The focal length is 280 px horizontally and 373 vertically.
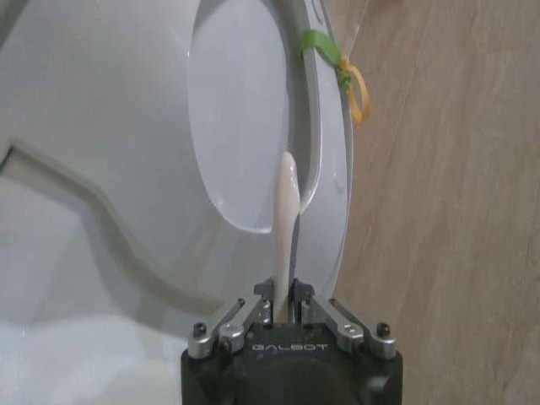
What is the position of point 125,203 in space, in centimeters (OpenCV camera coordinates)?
(-12.6, -0.1, 23.6)

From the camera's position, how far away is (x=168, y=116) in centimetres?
23.2

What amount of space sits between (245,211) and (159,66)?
0.637 feet

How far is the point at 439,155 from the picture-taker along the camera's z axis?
691 mm

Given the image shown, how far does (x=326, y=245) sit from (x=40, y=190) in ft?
1.016

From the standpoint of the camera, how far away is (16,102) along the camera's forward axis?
18.6 cm

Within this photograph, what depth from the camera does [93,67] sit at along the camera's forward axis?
0.658 ft

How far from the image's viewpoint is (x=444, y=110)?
72.6 cm

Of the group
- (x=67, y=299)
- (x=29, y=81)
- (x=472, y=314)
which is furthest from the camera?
(x=472, y=314)

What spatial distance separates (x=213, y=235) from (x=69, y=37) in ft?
0.551

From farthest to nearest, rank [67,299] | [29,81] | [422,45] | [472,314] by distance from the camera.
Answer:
[422,45], [472,314], [67,299], [29,81]

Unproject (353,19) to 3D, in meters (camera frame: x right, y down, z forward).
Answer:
(0.307, -0.528, 1.043)

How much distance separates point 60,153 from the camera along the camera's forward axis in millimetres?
206

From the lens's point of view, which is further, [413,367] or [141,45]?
[413,367]

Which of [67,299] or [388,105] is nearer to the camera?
[67,299]

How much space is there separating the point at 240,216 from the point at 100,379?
0.208 metres

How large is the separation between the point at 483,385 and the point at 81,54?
67.3 centimetres

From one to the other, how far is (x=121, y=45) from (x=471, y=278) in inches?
25.91

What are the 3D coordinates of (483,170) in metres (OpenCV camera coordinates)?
(0.474, -0.058, 0.611)

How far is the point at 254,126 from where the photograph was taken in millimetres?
402

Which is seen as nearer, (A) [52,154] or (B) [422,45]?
(A) [52,154]

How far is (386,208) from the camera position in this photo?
2.412 feet

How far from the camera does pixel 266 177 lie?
1.339 feet
